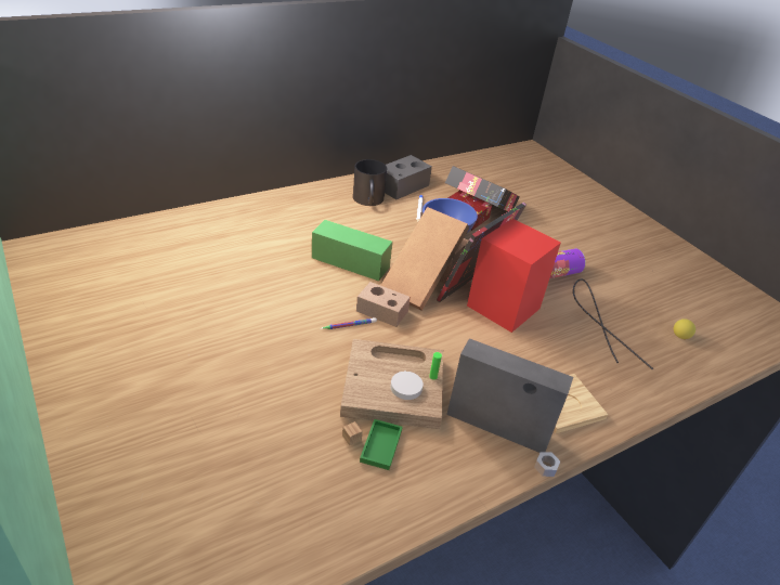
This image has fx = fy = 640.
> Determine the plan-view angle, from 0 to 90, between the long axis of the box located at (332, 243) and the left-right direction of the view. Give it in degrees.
23 deg
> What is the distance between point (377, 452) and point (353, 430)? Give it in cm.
4.9 cm
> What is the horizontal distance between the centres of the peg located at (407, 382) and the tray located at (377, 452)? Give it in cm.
10.7 cm
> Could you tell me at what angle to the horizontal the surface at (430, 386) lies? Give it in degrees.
0 deg
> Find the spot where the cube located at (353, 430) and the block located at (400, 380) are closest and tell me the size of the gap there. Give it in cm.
2.4 cm
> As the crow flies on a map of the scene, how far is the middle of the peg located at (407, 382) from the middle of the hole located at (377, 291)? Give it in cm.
24.0 cm
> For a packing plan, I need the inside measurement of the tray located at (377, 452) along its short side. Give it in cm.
4.0 cm
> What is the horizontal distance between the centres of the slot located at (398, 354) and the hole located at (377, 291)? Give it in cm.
16.2 cm
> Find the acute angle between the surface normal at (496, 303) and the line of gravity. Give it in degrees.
90 deg
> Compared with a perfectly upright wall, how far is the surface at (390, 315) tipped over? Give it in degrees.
1 deg
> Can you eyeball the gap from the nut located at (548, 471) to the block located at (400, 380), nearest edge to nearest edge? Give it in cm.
15.6 cm
